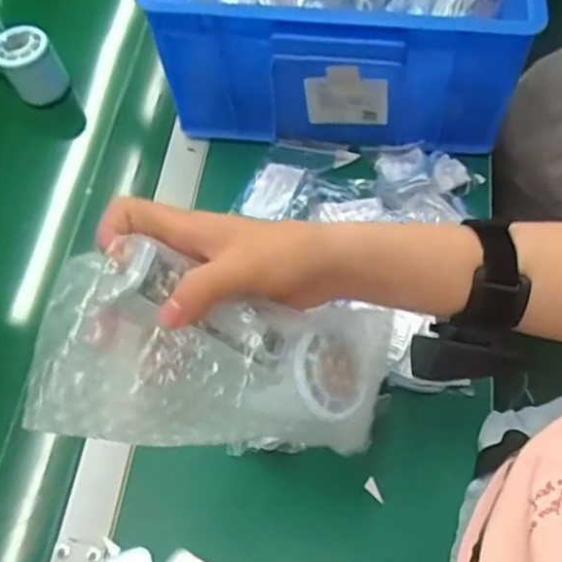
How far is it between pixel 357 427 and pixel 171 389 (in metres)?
0.130

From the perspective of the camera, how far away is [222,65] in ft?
1.920

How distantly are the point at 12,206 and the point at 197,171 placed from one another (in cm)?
38.5

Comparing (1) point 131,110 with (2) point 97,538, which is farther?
(1) point 131,110

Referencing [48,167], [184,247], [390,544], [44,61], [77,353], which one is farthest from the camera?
[48,167]

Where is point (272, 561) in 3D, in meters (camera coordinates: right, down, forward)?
(-0.007, 0.224, 0.488)

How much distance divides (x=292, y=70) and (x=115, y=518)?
1.349ft

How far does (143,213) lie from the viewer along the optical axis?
32.1 centimetres

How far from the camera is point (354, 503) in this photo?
49.5 centimetres

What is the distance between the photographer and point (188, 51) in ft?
1.898

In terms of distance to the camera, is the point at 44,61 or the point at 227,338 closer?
the point at 227,338

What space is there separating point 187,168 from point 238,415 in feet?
1.374

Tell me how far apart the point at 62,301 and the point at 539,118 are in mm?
916

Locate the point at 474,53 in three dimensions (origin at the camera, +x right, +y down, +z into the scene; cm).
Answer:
(16.7, -19.5, 53.5)

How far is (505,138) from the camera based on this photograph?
3.521ft

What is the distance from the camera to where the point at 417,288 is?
0.348 meters

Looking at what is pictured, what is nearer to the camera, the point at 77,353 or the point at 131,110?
the point at 77,353

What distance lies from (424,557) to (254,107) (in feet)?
1.428

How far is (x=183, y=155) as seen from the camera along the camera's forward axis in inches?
26.49

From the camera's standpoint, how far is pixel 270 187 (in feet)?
2.026

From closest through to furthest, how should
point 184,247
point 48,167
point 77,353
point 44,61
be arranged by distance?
point 77,353 < point 184,247 < point 44,61 < point 48,167

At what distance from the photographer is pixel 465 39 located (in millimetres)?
520

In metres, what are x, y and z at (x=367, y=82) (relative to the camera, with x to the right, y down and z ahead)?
(0.082, -0.185, 0.589)
